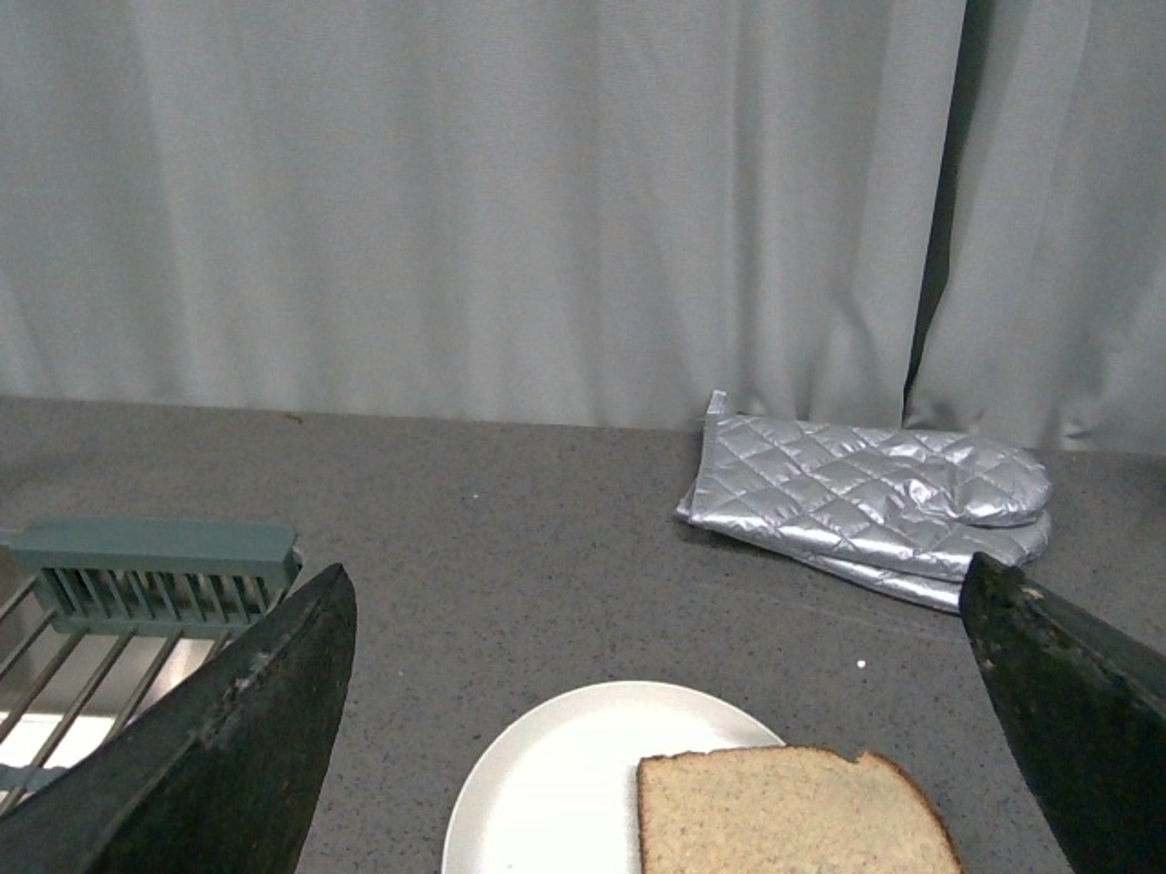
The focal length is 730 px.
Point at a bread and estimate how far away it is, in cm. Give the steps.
Location: (762, 809)
Opposite edges: (638, 810), (931, 810)
Size in pixels = 931 − 638 = 293 px
Real size ≈ 13.4 cm
Distance from the camera = focal length × real size / size in pixels = 730 × 13.4 / 293 = 33.4 cm
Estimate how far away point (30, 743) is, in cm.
40.6
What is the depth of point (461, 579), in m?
0.492
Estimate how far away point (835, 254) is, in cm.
56.8
